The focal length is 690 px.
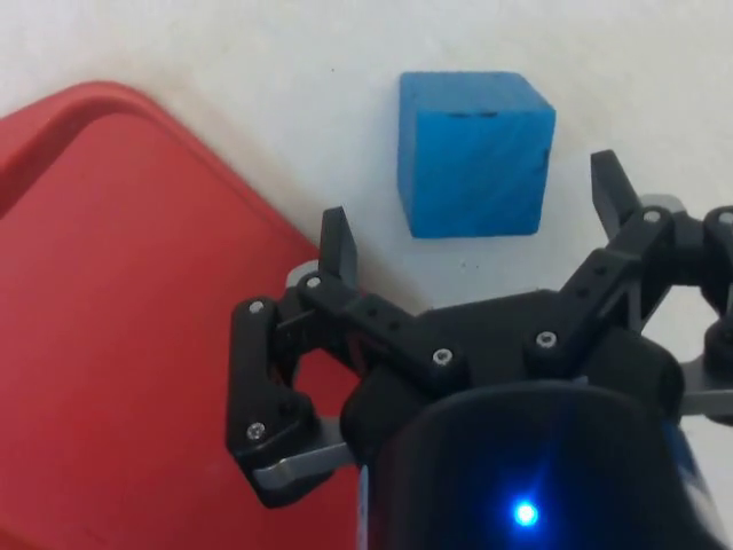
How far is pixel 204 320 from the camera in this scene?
332 mm

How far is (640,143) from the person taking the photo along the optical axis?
1.002 feet

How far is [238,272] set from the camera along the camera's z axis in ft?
1.05

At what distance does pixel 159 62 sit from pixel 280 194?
7.0cm

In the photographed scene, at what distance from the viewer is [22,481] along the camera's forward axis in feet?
1.23

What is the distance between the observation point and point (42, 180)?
0.951 ft

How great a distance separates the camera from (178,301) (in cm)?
32.6

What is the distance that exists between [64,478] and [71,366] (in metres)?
0.08

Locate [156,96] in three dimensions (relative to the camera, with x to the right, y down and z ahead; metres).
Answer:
(-0.084, -0.076, 0.278)

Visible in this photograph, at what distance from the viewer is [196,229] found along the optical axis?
1.008 ft

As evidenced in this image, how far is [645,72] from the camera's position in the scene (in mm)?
289

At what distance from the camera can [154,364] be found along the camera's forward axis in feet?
1.12

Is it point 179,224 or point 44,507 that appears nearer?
point 179,224

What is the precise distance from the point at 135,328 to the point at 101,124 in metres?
0.10

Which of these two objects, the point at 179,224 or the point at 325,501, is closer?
the point at 179,224

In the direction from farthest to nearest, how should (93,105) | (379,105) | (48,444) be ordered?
(48,444)
(379,105)
(93,105)

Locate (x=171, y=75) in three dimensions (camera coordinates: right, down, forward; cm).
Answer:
(-7.7, -8.3, 27.4)

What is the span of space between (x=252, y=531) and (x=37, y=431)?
13.3cm

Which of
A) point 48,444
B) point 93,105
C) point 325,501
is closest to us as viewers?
point 93,105

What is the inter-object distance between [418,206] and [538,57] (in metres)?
0.09

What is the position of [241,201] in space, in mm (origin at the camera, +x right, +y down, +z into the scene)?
(-55, -37, 302)

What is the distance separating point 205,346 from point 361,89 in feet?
0.47
